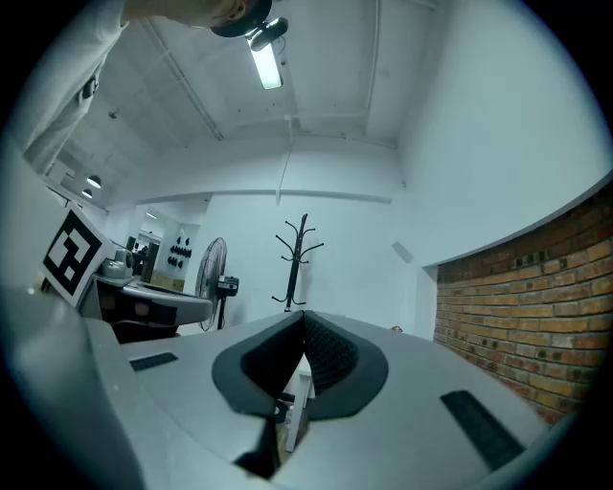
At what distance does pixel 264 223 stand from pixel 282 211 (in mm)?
231

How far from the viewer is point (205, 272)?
0.78 m

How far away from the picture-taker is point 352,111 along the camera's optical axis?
1.36 m

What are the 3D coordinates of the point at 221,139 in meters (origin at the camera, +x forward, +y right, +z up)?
(2.225, -1.632, 1.973)

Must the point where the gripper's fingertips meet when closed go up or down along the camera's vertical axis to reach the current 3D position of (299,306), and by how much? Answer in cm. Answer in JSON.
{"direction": "down", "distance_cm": 53.1}

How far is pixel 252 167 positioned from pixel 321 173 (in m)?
0.96

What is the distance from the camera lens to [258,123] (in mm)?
1903

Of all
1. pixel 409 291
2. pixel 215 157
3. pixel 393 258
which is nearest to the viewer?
pixel 409 291

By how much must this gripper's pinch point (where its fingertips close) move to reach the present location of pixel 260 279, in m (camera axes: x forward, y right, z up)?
(1.233, -0.439, -0.323)

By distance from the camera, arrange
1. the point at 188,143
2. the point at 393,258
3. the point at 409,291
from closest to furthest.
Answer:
the point at 409,291 → the point at 393,258 → the point at 188,143

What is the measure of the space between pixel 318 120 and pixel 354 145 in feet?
2.03

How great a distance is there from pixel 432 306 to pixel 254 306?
5.144ft

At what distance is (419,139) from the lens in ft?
3.33

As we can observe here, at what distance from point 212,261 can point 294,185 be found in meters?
1.15

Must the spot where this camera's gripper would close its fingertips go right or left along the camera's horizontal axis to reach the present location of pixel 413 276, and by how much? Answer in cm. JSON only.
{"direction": "right", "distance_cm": 92.5}

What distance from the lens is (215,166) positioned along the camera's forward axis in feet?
6.44

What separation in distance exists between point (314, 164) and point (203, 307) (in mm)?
1821

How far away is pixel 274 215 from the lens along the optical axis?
1.54 metres

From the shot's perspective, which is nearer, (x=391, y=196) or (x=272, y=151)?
(x=391, y=196)

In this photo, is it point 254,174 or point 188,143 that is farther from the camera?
point 188,143

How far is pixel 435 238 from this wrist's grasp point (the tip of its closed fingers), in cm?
122.0

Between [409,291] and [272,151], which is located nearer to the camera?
[409,291]

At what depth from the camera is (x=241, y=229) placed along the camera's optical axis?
1.55 metres

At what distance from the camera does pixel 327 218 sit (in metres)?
1.45

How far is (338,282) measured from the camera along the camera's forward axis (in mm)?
1241

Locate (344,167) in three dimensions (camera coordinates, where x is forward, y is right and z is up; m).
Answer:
(1.548, 0.442, 0.850)

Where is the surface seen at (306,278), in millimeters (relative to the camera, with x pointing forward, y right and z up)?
(1292, -2, -345)
